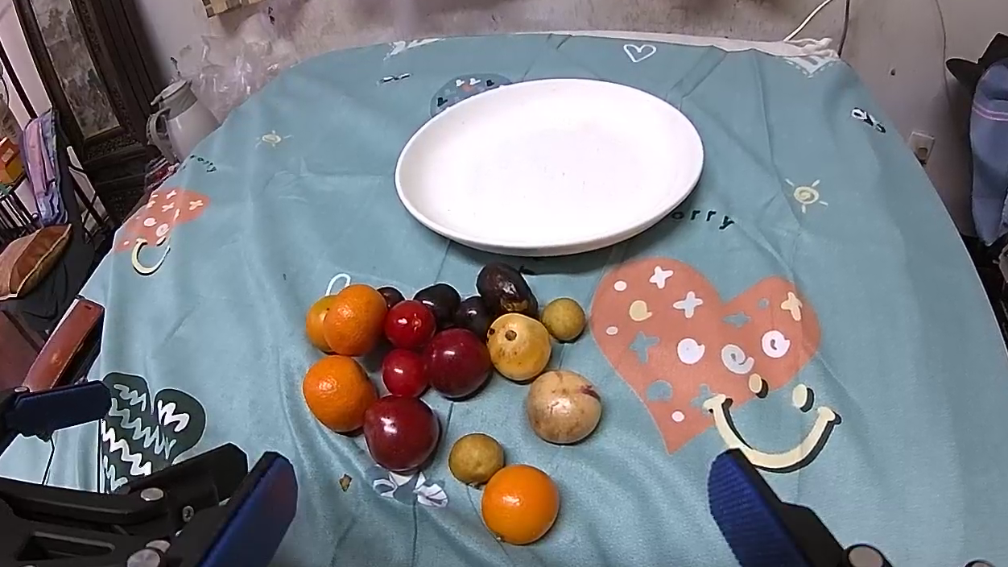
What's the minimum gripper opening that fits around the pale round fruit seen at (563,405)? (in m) Just about 0.040 meters.
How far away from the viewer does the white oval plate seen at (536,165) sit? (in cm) 42.0 centimeters.
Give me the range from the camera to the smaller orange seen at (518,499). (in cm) Around 21.9 centimeters.
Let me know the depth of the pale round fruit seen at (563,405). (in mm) Approximately 252 millimeters.
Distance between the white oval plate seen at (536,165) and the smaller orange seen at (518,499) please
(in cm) Estimated: 29.7 centimeters.
